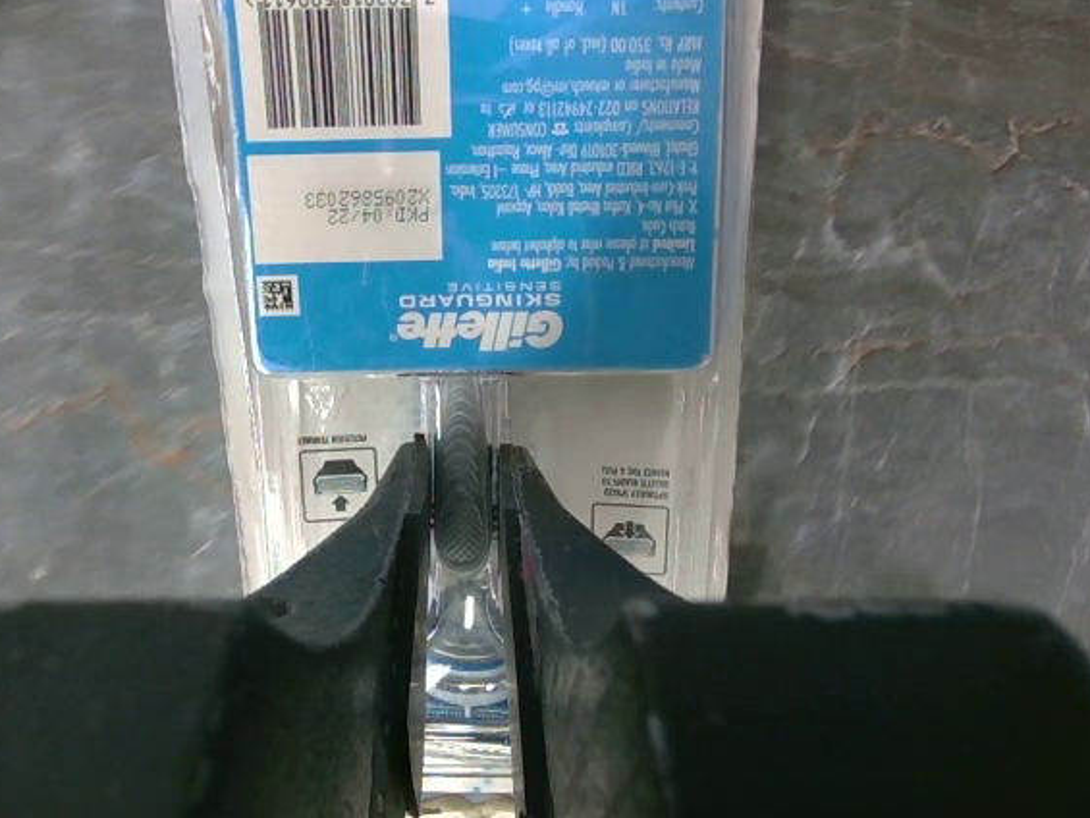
> How wide must the gripper open to fit around the white label at (350, 205)? [cm]
1.8 centimeters
> What's the depth to the white label at (350, 205)? [cm]
12.7 centimeters
> How long is the white label at (350, 205) from one end to the other? [cm]
3.2 centimeters
